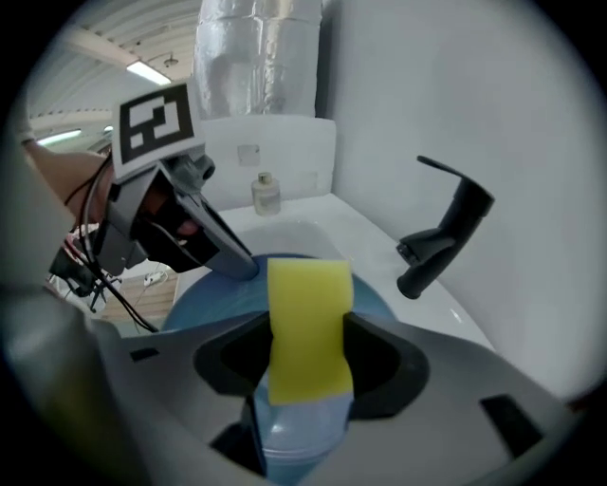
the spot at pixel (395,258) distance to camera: 9.7 in
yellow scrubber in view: Y
